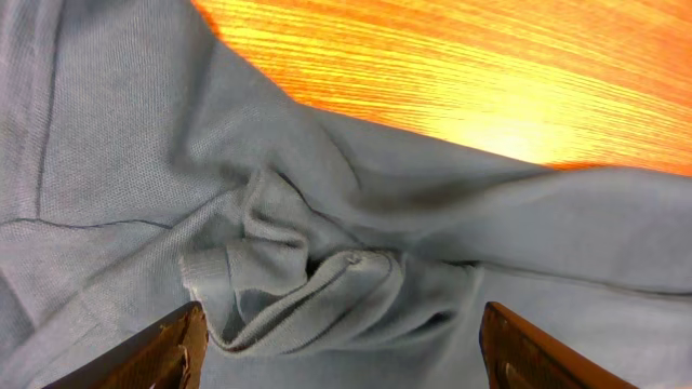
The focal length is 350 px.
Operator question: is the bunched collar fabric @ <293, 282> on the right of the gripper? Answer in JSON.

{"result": false}

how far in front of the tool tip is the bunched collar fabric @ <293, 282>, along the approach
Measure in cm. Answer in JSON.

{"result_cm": 8.7}

